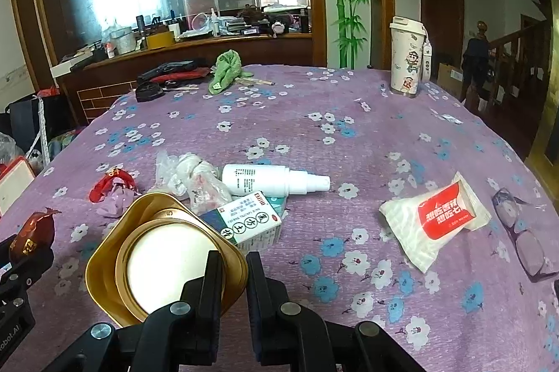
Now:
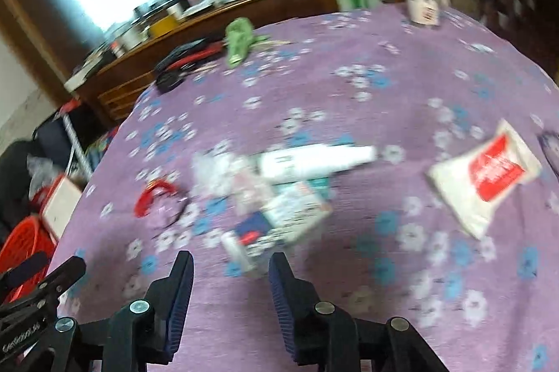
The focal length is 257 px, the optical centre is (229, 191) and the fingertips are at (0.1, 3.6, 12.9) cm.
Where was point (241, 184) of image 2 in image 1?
[199, 186]
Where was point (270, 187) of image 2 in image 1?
[227, 194]
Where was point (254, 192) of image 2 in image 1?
[211, 195]
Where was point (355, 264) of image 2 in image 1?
[298, 279]
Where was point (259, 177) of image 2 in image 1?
[219, 182]
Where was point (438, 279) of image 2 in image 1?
[381, 301]
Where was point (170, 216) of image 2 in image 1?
[123, 207]
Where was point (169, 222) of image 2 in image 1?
[121, 213]
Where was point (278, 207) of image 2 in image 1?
[232, 210]
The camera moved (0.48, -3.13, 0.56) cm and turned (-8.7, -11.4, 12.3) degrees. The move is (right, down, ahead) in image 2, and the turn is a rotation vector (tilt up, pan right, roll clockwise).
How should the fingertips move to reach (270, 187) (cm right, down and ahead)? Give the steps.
Same point in image 1: (227, 194)
Lens distortion: small
Corrected for the turn = (227, 194) rotated by (8.7, 11.4, -12.3) degrees = (275, 149)
Shift in y = 149 − 187 = -38 px
Pixels from centre = 149 − 191 = -42 px
Depth = (focal length × move down − pixels from centre × move ahead) ÷ shift = (257 × (-3.13) − (-42) × 0.56) ÷ (-38) = (-804.41 − (-23.52)) ÷ (-38) = -780.89 ÷ (-38) = 20.5 cm
Right of the camera = (x − centre x) × depth ÷ focal length = (270 − 229) × 20.5 ÷ 257 = 3.3 cm
Down from the camera = (y − centre y) × depth ÷ focal length = (187 − 191) × 20.5 ÷ 257 = -0.3 cm
From the fingertips = (right, down, depth) − fingertips = (3.3, -0.3, 20.5) − (0.1, 3.6, 12.9) = (3.2, -3.9, 7.6) cm
Between the fingers? no
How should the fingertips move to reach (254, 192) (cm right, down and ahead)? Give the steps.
Same point in image 1: (211, 195)
Lens distortion: small
Corrected for the turn = (211, 195) rotated by (8.7, 11.4, -12.3) degrees = (259, 154)
Shift in y = 154 − 192 = -38 px
Pixels from centre = 154 − 191 = -37 px
Depth = (focal length × move down − pixels from centre × move ahead) ÷ shift = (257 × (-3.13) − (-37) × 0.56) ÷ (-38) = (-804.41 − (-20.72)) ÷ (-38) = -783.69 ÷ (-38) = 20.6 cm
Right of the camera = (x − centre x) × depth ÷ focal length = (254 − 229) × 20.6 ÷ 257 = 2.0 cm
Down from the camera = (y − centre y) × depth ÷ focal length = (192 − 191) × 20.6 ÷ 257 = 0.1 cm
From the fingertips = (right, down, depth) − fingertips = (2.0, 0.1, 20.6) − (0.1, 3.6, 12.9) = (1.9, -3.5, 7.7) cm
Between the fingers? no
